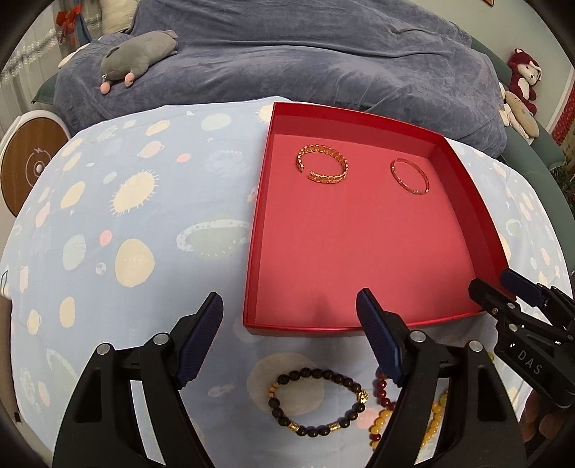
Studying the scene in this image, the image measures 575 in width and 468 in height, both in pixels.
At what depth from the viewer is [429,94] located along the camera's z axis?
0.625m

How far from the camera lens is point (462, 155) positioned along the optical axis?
0.311 m

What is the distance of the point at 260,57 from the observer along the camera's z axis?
618mm

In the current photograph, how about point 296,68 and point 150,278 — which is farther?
point 296,68

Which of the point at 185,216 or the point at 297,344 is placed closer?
the point at 297,344

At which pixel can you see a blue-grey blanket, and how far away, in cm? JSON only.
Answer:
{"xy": [323, 54], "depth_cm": 67.1}

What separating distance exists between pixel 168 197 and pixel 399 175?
0.269 meters

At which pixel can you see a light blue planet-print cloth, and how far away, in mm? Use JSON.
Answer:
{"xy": [126, 234], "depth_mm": 178}

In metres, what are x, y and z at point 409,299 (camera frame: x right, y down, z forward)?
(0.105, 0.057, 0.165)

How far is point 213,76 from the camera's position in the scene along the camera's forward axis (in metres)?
0.583

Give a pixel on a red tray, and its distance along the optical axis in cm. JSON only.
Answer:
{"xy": [464, 169], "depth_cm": 20.4}

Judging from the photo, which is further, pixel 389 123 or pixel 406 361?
pixel 389 123

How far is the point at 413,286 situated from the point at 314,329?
11.1cm

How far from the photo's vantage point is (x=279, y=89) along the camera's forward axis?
24.31 inches

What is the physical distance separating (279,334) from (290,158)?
0.611 feet

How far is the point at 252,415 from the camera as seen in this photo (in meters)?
0.113

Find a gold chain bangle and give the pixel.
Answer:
(323, 164)

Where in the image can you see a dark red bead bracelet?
[382, 391]

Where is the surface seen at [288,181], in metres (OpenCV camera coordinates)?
(0.000, -0.053, 0.223)

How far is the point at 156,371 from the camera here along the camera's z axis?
0.052 metres

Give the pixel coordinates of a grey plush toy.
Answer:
(138,56)

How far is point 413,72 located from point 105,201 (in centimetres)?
120.7

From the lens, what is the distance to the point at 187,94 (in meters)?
0.600
